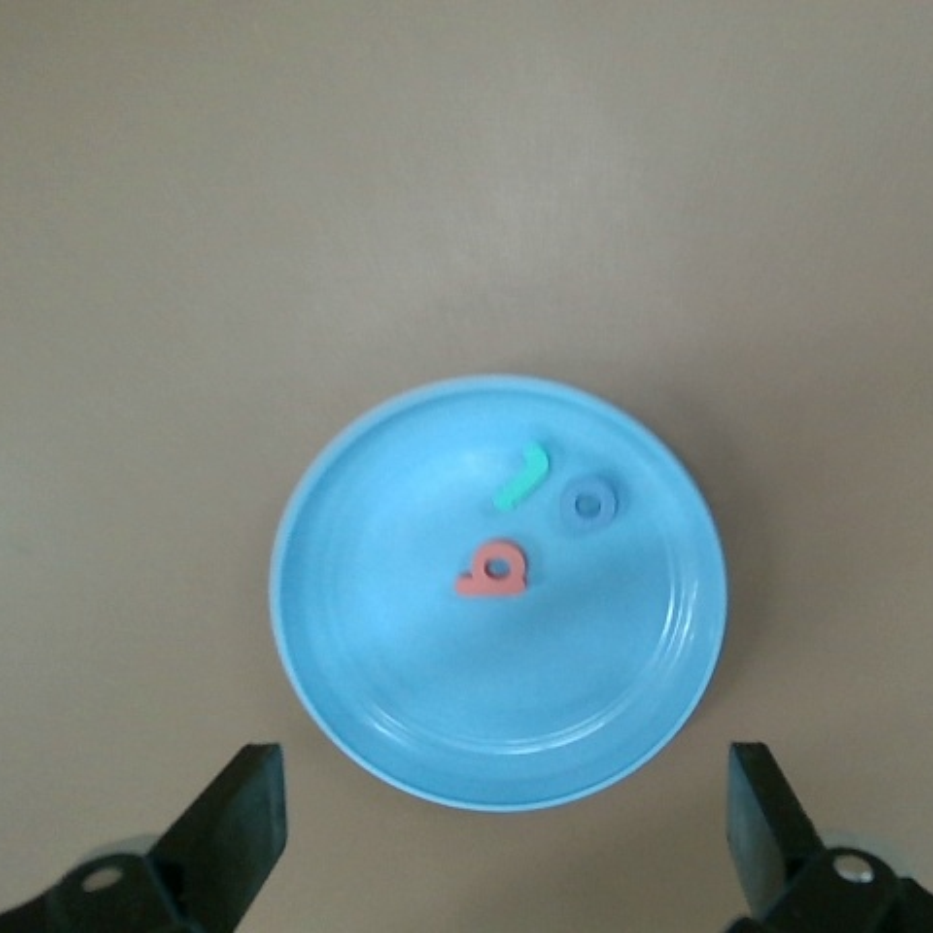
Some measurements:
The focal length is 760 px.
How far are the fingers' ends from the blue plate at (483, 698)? 194 mm
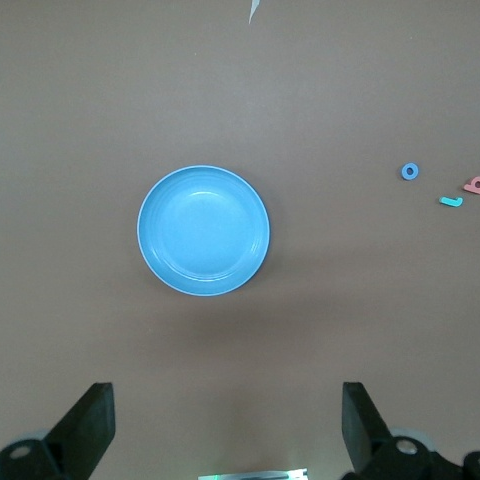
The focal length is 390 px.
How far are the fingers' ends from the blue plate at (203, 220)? 444 mm
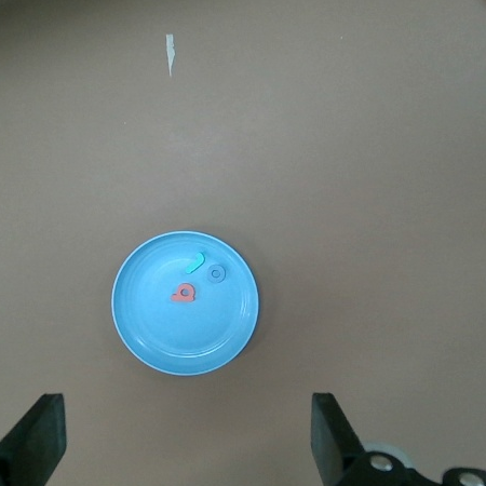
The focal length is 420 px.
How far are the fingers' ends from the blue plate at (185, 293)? 412 mm
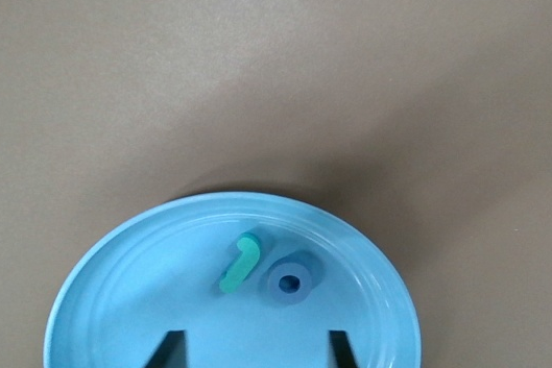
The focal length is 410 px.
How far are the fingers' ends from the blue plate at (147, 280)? 80 mm
